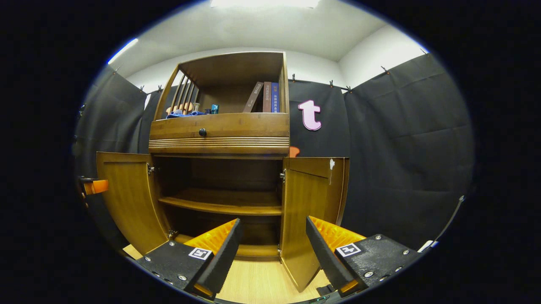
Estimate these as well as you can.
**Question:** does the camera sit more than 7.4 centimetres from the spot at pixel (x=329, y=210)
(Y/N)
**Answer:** Y

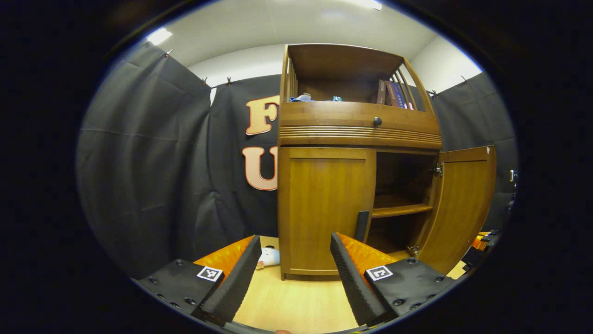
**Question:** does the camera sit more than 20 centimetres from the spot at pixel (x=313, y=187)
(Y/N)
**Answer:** Y

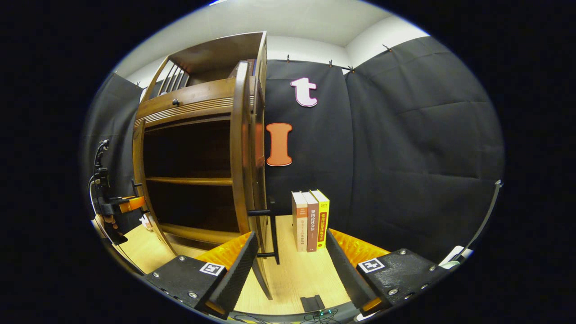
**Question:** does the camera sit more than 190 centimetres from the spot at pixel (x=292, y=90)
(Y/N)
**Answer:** N

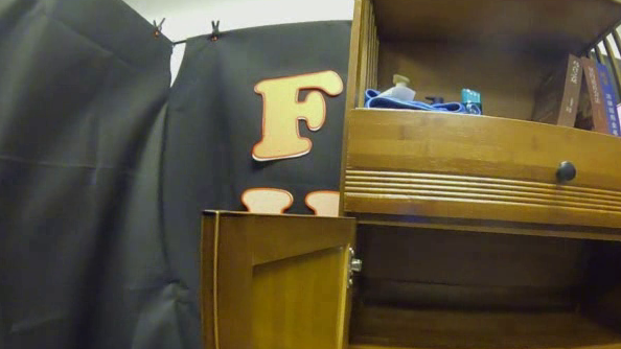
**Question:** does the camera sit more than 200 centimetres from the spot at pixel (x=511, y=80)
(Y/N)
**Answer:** N

